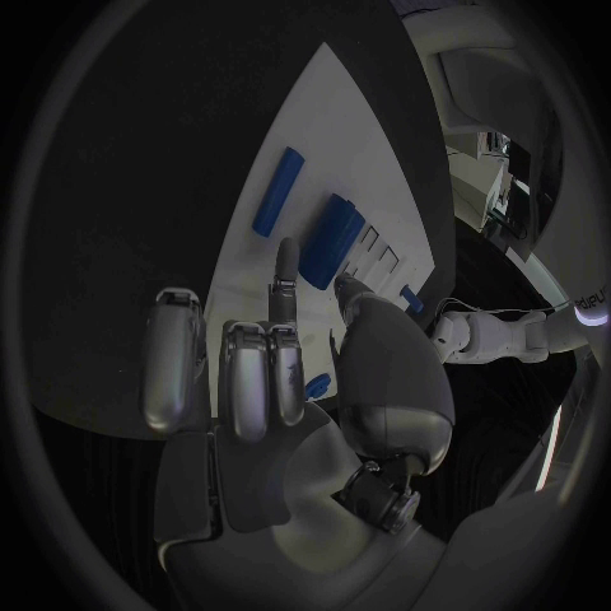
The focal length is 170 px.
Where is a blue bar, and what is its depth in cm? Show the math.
Position in the image: (292, 162)
Endpoints: (258, 232), (296, 152)
Apparent size = sqrt((296 - 258)^2 + (232 - 152)^2) = 89 px
True size: about 4.9 cm
Distance = focal length * true size / apparent size = 170 * 4.9 / 89 = 9.4 cm
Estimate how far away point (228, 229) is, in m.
0.113
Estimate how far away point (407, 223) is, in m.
0.197
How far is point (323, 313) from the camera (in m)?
0.214
